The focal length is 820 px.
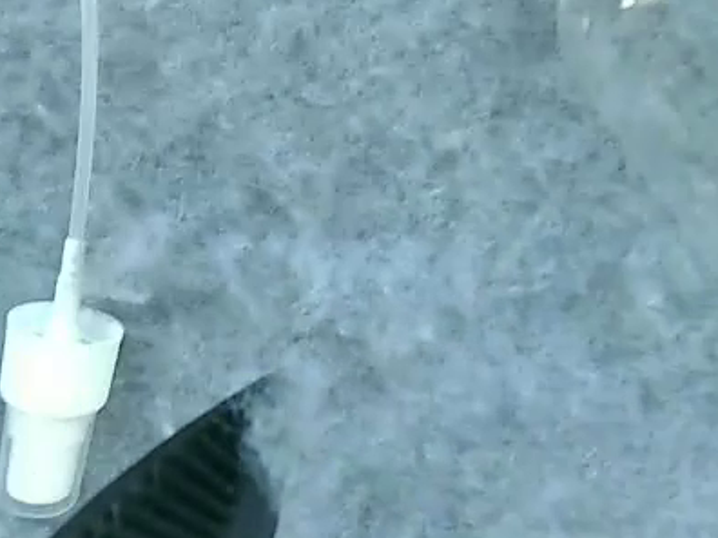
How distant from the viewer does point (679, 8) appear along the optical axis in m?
0.170

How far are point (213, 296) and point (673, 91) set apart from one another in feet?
0.349

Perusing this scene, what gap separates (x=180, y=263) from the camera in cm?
17.5

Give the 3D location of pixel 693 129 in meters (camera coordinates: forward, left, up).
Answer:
(0.176, -0.070, 0.029)

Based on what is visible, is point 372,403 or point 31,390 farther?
point 372,403

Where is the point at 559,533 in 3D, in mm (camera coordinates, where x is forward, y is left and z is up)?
(197, -47, -63)

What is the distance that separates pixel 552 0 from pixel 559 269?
56 millimetres

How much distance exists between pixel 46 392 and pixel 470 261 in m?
0.092

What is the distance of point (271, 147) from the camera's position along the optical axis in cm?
17.0

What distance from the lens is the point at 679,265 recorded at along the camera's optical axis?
183mm

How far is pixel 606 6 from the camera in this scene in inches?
6.65

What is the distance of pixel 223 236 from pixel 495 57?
6.8 cm

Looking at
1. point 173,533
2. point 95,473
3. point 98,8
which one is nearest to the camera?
point 173,533

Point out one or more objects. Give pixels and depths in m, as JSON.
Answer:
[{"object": "counter", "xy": [474, 292], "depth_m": 0.181}]

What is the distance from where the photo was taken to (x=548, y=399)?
189mm

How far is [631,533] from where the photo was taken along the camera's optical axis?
0.651 feet

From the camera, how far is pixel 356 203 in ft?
0.572

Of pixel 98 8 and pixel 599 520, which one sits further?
pixel 599 520
